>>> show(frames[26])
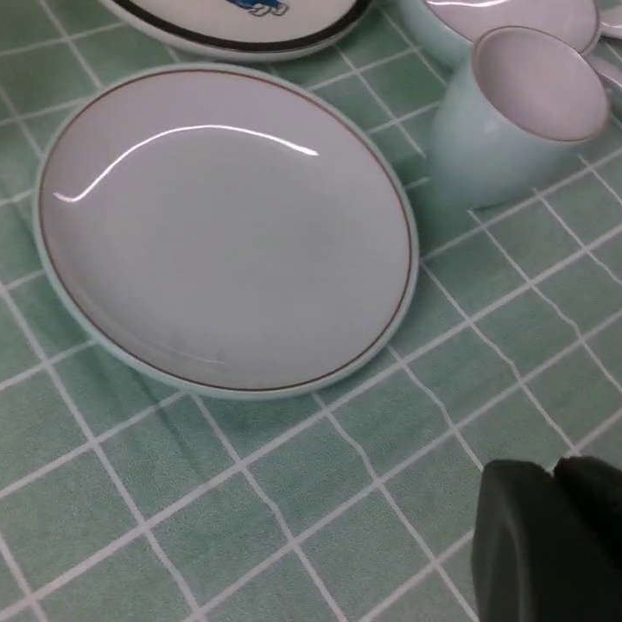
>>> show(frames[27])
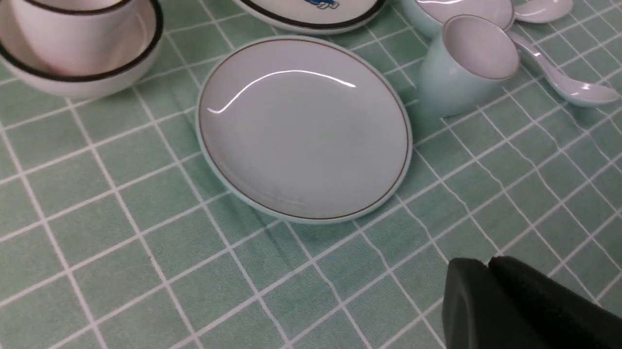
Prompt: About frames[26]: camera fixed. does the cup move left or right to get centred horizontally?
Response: left

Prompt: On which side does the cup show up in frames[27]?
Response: right

